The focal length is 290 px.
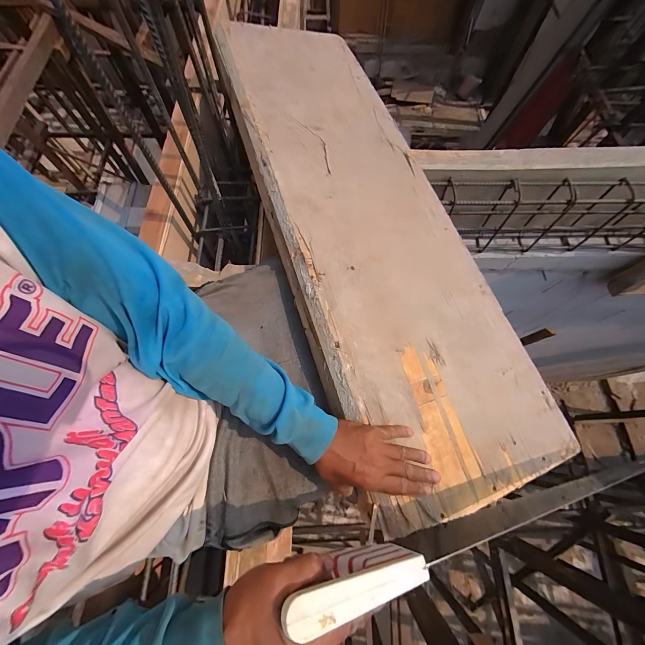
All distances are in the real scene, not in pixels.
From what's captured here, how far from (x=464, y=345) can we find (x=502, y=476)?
0.664ft

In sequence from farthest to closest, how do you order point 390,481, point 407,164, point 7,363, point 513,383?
point 407,164, point 513,383, point 390,481, point 7,363

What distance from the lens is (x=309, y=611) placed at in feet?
0.74

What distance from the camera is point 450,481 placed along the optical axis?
397 mm

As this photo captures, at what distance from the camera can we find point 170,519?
0.34m

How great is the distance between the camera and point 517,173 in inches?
30.64

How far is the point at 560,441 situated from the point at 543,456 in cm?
4.7

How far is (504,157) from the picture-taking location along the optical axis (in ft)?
2.59

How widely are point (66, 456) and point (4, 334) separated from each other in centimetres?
9.4

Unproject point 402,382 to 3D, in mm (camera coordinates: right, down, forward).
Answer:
(124, 92, 444)

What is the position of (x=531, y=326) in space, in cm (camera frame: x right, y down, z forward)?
(116.4, 2.4, 160.7)

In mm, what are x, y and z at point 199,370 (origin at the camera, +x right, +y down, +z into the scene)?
(-139, 54, 326)

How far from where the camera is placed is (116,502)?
0.899ft

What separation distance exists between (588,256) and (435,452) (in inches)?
41.34

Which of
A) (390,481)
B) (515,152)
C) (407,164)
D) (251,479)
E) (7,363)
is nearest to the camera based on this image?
(7,363)

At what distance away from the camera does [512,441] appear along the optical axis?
44.6 centimetres

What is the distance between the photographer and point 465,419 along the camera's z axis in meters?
0.44

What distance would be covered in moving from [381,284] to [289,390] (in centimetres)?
26.2

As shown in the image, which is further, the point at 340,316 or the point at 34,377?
the point at 340,316

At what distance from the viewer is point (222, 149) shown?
0.81 metres

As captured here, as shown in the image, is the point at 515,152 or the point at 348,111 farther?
the point at 515,152

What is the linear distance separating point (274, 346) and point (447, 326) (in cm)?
30.5

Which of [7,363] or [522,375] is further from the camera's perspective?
[522,375]
